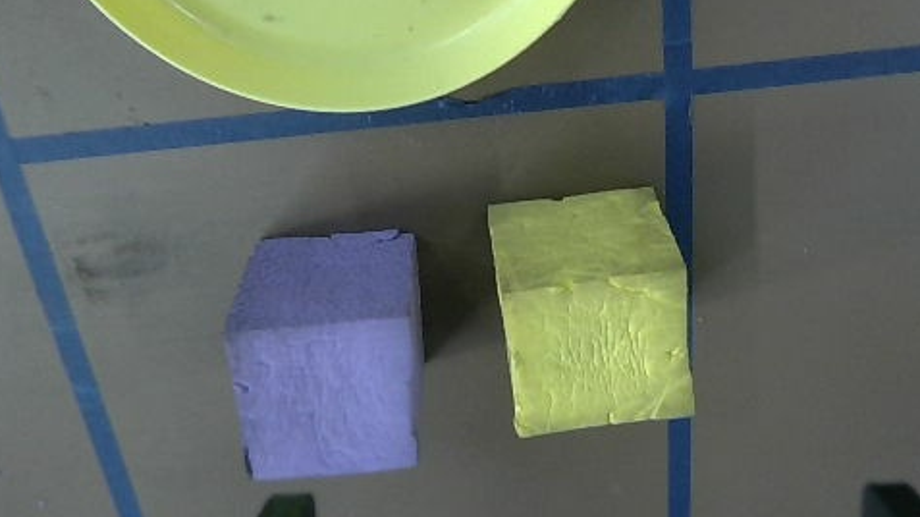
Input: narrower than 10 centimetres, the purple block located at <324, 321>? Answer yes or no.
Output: yes
